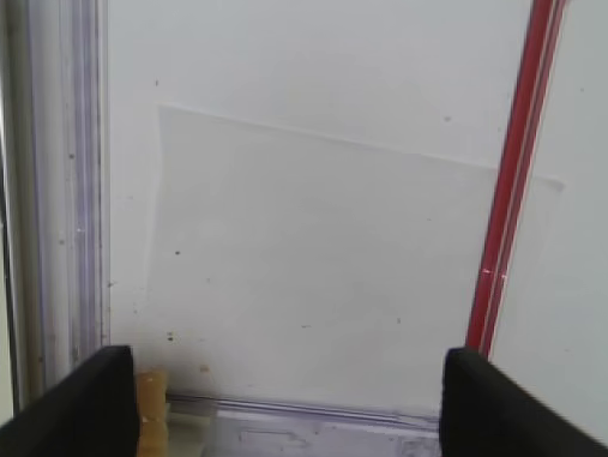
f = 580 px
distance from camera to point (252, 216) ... 23.5 centimetres
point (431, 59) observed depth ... 21.7 centimetres
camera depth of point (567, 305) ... 24.5 centimetres
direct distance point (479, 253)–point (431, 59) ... 7.9 centimetres
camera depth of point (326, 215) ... 23.5 centimetres
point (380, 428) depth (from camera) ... 26.3 centimetres
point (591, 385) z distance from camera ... 25.5 centimetres
